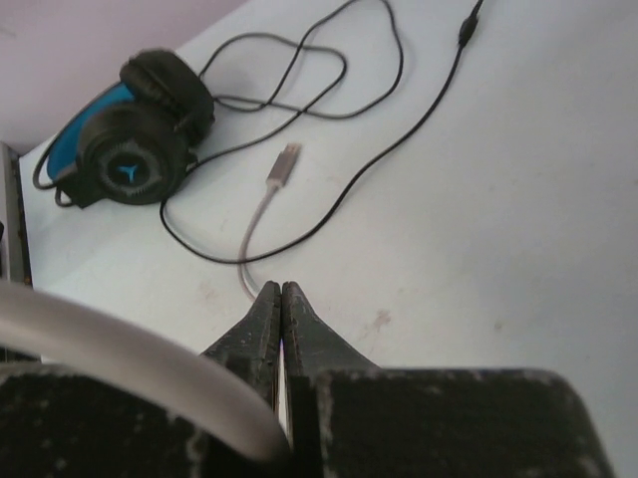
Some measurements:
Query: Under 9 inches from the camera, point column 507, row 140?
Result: Nope.
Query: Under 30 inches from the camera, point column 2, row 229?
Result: Yep.
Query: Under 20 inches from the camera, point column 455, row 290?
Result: Yep.
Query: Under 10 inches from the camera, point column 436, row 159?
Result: Nope.
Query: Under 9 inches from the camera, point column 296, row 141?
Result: Nope.
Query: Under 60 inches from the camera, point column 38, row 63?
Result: Yep.
